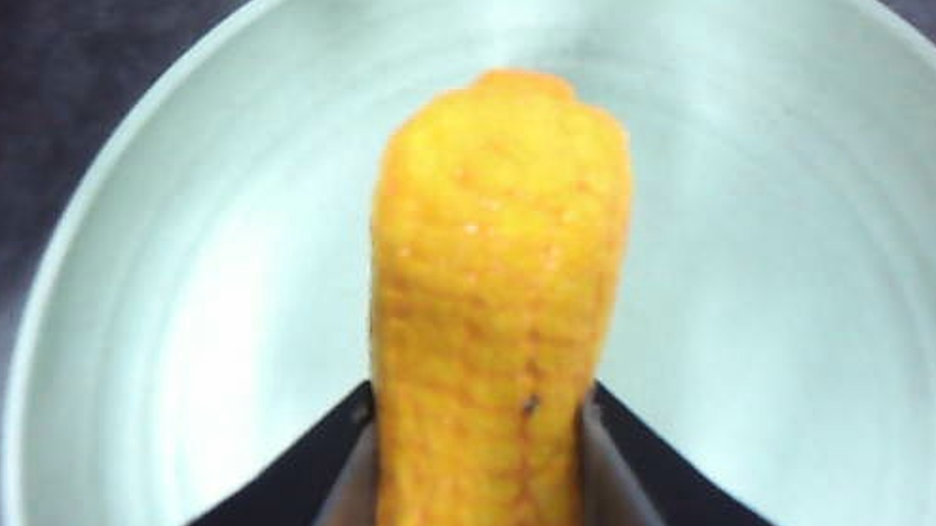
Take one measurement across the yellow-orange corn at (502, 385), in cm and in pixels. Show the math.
Actual size ≈ 2.9 cm
Edge pixels: (374, 380), (588, 389)
Size in pixels = √((588 - 374)² + (389 - 380)²) = 214 px
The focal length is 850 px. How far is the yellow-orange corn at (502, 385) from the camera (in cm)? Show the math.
Depth = focal length × actual size / size in pixels = 850 × 2.9 / 214 = 11.5 cm
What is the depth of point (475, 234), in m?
0.107
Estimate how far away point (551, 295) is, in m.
0.109
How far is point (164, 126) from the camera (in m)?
0.159
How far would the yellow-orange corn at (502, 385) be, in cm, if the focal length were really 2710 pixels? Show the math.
Depth = focal length × actual size / size in pixels = 2710 × 2.9 / 214 = 36.7 cm
